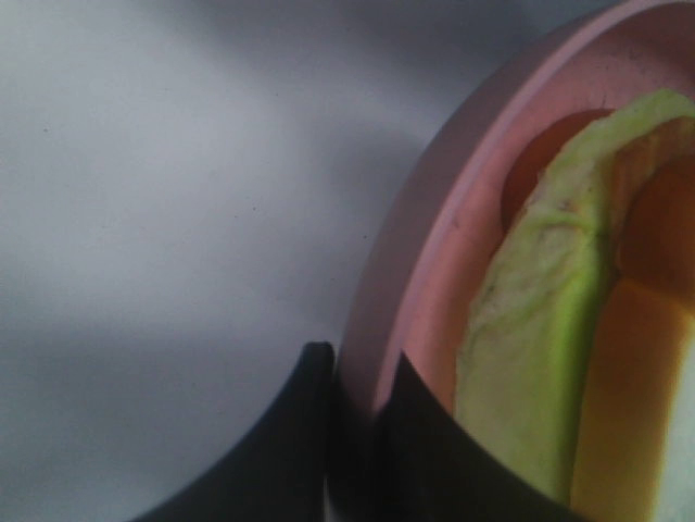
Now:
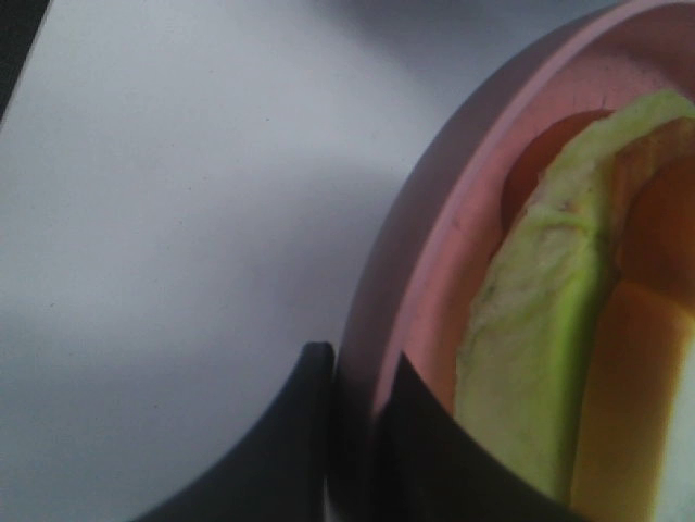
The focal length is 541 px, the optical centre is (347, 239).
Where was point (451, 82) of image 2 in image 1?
[345, 130]
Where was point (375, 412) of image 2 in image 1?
on the gripper
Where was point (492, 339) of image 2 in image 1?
moved
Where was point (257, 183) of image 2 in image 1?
[26, 216]
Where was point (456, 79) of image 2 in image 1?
[353, 129]
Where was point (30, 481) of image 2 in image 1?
out of view
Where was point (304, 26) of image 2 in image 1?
[135, 26]
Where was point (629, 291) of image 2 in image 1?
moved
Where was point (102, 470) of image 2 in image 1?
out of view
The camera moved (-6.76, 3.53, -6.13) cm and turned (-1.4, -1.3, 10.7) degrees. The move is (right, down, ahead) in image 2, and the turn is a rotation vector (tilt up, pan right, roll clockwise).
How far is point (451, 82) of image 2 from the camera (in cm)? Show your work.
Match in image 1: (345, 130)
Lens distortion: small
With the camera's turn undone = (345, 130) rotated by (1.4, 1.3, -10.7) degrees = (336, 117)
Disparity in x = 336 - 451 = -115 px
Pixels from centre = 336 - 347 = -11 px
Depth = (focal length * move right - pixels from centre * move ahead) / disparity = (541 * (-6.76) - (-11) * (-6.13)) / (-115) = (-3657.16 - 67.43) / (-115) = -3724.59 / (-115) = 32.4 cm
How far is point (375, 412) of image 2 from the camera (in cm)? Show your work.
Match in image 1: it moves with the camera, so can't triangulate
Depth by eye ≈ 9.2 cm
